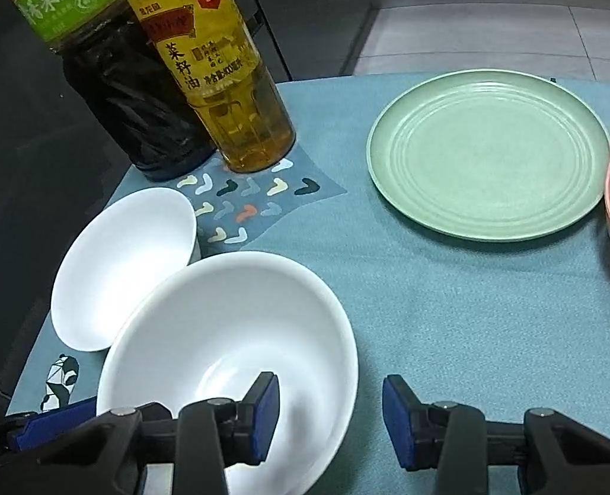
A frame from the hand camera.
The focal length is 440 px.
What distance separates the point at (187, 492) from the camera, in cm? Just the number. 6
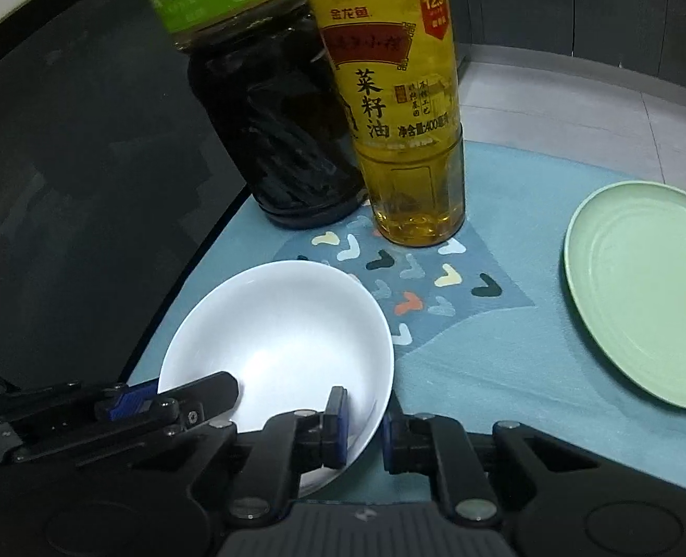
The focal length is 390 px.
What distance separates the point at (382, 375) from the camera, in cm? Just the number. 13
